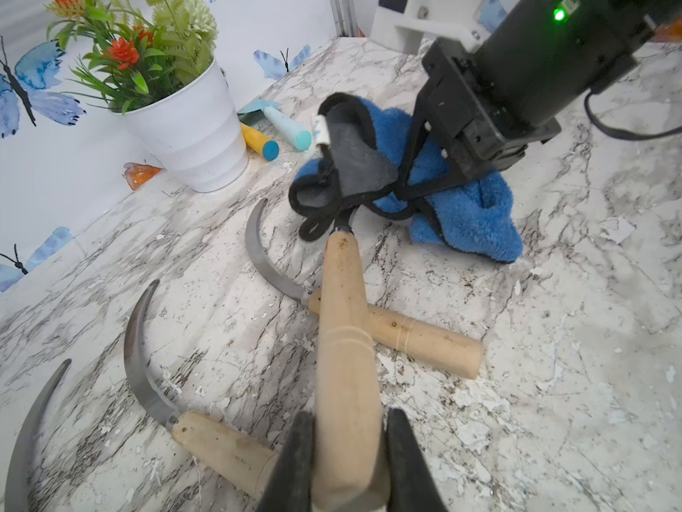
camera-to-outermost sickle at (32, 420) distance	24 cm
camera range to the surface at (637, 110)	28 cm
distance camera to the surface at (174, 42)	30 cm
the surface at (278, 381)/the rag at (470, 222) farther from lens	the surface at (278, 381)
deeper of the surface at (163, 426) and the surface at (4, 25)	the surface at (4, 25)
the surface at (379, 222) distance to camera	28 cm
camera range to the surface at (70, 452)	22 cm
